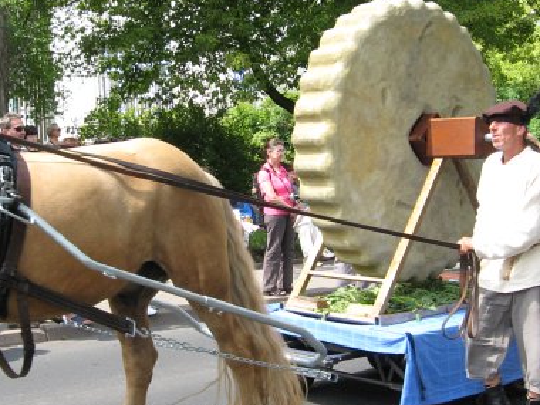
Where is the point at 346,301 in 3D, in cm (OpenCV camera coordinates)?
(50, 66, 566)

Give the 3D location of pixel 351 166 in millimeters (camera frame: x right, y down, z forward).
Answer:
(497, -219, 5158)

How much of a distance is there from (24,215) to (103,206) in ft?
1.68

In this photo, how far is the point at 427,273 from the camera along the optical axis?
6.01m

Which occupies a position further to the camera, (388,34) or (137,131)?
(137,131)

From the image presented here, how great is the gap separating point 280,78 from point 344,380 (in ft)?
33.8

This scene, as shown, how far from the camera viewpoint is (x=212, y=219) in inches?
172

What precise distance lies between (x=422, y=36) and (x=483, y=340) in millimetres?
2064

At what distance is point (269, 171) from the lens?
32.7 ft

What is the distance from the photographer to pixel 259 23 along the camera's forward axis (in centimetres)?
1540

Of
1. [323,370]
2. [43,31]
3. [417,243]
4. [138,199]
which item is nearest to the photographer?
[138,199]

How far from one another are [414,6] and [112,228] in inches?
107

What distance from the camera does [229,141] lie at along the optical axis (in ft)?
54.7

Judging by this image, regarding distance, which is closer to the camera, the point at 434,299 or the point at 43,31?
the point at 434,299

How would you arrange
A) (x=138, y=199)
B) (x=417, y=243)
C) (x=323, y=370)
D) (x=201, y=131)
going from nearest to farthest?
(x=138, y=199), (x=323, y=370), (x=417, y=243), (x=201, y=131)

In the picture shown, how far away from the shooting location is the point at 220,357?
4461 mm

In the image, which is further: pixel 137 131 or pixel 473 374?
pixel 137 131

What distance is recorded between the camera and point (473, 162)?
247 inches

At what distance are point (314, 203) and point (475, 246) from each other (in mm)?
961

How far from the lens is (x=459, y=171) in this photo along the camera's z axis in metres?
5.89

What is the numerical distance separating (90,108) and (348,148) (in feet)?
50.2

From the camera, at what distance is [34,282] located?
3.64m

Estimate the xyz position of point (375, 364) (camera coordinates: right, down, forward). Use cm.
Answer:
(64, 99, 525)
